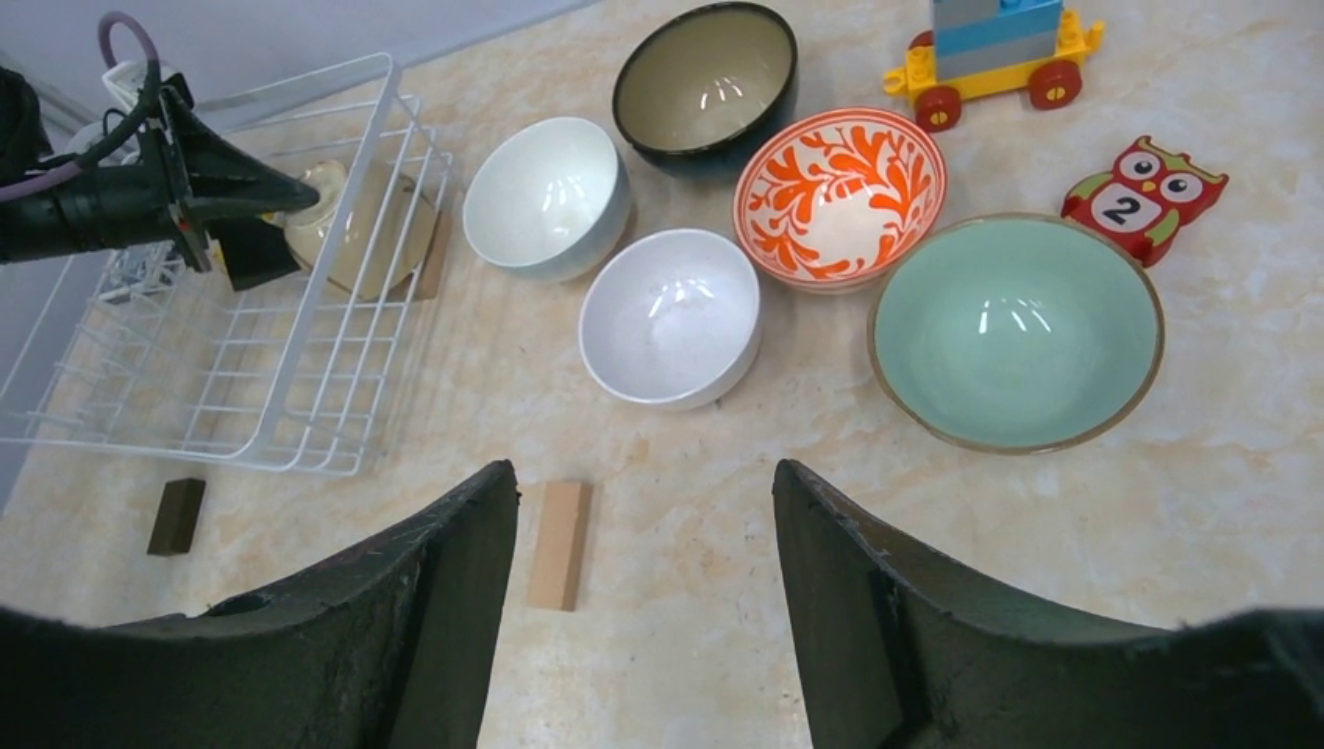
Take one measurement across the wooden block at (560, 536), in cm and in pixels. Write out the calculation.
Real size: about 7.3 cm
Edges: (550, 607), (569, 482)
Size in the image = sqrt((569 - 550)^2 + (607 - 482)^2) = 126 px
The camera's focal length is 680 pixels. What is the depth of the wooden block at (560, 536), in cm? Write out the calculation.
Distance from the camera = focal length * real size / size in the image = 680 * 7.3 / 126 = 39.4 cm
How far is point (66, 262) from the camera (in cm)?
75.0
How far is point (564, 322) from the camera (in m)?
0.479
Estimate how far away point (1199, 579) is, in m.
0.292
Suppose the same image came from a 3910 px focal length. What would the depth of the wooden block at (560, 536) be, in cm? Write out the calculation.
Distance from the camera = focal length * real size / size in the image = 3910 * 7.3 / 126 = 226.5 cm
